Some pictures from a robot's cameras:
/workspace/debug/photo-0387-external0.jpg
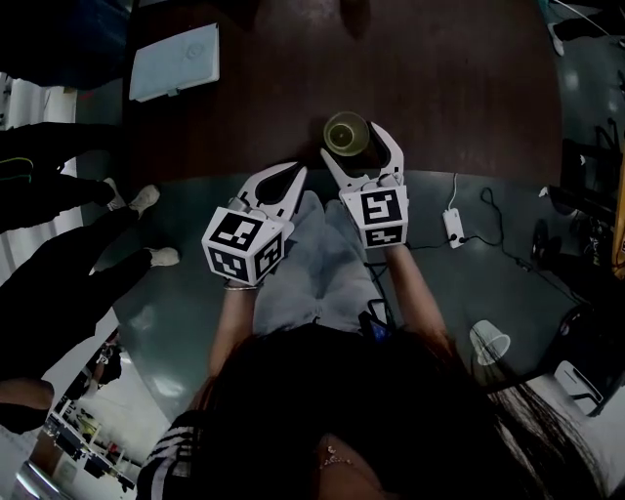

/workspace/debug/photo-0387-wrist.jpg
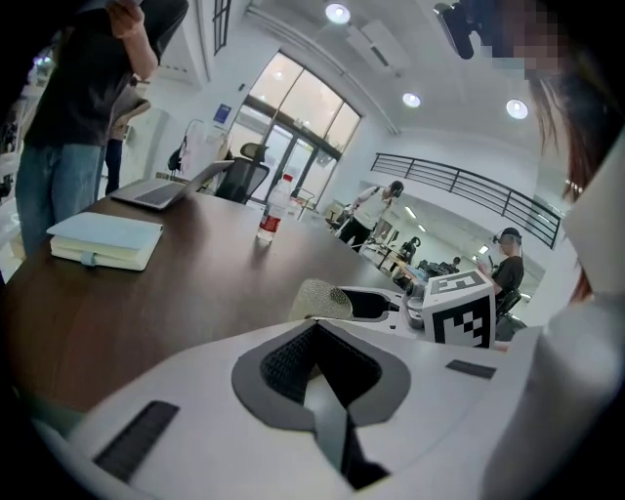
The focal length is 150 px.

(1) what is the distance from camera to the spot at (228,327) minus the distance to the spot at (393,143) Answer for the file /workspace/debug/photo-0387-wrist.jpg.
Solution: -4.19 metres
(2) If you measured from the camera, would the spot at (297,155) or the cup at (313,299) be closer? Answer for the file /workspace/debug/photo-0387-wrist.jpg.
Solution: the cup at (313,299)
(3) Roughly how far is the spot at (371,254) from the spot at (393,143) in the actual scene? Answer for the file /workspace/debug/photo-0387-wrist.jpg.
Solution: 4.15 metres
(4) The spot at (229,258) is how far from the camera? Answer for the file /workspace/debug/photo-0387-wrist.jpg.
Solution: 0.32 metres
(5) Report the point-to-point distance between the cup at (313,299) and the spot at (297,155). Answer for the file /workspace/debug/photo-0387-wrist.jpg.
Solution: 4.76 metres
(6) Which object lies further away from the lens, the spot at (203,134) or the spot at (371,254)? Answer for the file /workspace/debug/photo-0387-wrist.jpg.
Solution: the spot at (371,254)
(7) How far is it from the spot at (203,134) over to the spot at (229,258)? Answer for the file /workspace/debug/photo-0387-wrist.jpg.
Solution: 3.68 metres
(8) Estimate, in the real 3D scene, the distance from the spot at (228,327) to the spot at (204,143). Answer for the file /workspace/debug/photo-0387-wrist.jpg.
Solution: 3.81 metres
